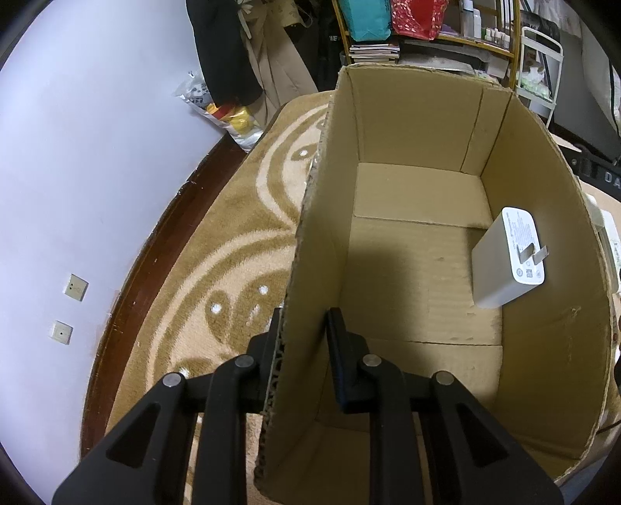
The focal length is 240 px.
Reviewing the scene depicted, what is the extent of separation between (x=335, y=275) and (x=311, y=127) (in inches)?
10.72

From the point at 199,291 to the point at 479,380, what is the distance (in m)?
0.27

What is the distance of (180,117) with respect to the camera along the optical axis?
786mm

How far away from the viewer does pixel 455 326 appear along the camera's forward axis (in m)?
0.14

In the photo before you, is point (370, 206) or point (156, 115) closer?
point (370, 206)

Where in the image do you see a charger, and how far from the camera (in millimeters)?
[508, 260], 105 millimeters

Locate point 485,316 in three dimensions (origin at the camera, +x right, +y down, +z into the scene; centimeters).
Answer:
(13.5, 4.7, 14.0)

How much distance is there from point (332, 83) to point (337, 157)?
1.00 metres

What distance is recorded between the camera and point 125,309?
80.8cm

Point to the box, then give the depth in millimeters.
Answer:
[419, 271], 171 millimeters

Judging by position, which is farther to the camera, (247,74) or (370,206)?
(247,74)

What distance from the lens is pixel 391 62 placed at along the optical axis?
651 millimetres

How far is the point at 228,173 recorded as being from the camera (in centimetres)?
107.1

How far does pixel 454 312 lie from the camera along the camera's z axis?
0.15 m

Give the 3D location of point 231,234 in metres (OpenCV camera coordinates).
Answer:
(-0.086, -0.022, 0.263)

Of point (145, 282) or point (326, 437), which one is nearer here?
point (326, 437)

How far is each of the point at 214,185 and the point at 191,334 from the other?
38.65 inches

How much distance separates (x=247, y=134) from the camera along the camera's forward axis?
92.8cm

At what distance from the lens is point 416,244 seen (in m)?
0.18
